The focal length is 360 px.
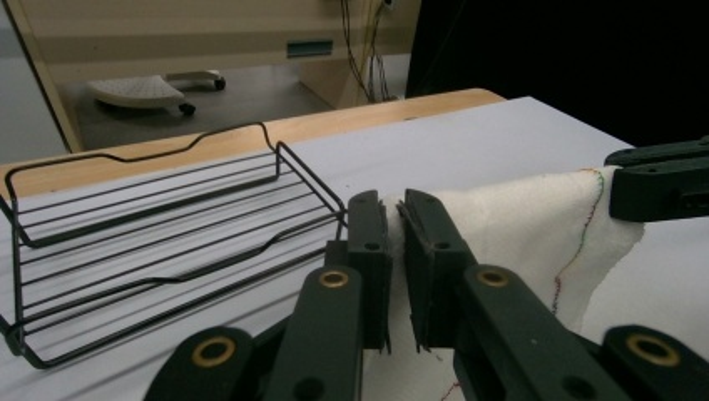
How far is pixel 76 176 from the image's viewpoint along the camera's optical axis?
35.7 centimetres

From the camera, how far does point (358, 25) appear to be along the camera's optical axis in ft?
5.066

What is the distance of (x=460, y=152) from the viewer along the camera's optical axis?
0.458m

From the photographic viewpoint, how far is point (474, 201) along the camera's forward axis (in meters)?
0.131

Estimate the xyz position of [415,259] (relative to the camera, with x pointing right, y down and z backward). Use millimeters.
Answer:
(15, 14, -88)

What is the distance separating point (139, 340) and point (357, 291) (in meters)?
0.213

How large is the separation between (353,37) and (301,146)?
1.314 metres

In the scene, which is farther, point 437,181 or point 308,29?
point 308,29

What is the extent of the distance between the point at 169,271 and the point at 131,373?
0.075 m

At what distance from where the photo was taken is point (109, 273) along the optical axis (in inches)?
9.99

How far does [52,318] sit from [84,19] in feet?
3.893

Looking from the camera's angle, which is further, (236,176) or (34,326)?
(236,176)

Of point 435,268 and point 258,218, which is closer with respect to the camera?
point 435,268

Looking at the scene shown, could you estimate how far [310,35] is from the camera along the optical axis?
146.9cm

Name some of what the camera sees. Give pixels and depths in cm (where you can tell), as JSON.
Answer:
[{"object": "cloth", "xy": [519, 243], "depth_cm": 14.5}, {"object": "wire basket", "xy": [159, 233]}]

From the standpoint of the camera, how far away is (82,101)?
165.5 centimetres

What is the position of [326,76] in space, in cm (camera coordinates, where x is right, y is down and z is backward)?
(-14.9, -66.0, -191.7)

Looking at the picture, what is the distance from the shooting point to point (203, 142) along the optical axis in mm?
426
